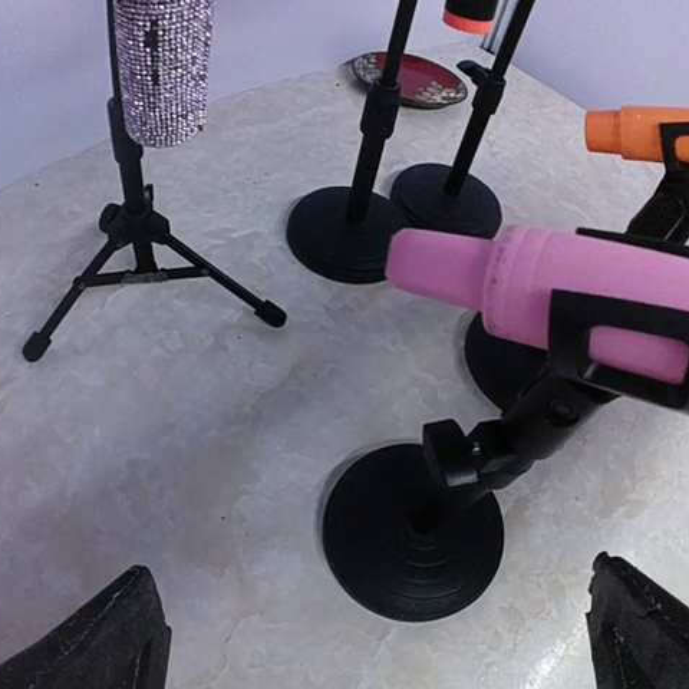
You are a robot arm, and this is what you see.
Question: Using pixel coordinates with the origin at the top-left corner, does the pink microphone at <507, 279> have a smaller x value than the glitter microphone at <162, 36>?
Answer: no

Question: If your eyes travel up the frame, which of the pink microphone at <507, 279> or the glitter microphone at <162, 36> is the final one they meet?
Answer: the glitter microphone

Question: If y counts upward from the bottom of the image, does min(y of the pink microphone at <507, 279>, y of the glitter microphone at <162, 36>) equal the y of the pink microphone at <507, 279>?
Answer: yes

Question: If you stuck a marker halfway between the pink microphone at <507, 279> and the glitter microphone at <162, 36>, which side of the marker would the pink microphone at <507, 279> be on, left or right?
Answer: right

